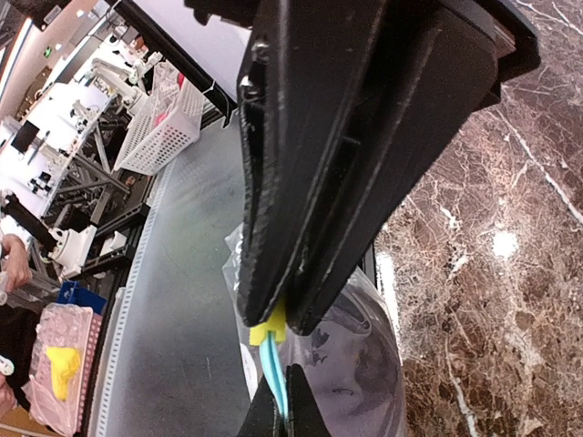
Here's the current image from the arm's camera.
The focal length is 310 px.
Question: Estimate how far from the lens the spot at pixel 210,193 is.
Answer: 54.5 centimeters

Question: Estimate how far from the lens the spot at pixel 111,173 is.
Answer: 324.3 centimeters

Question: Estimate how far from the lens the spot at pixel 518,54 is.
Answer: 6.4 centimeters

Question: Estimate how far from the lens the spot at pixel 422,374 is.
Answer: 21.7 centimeters

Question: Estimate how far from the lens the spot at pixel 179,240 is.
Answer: 52.9 centimeters

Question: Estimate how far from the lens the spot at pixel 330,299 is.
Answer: 6.5 centimeters

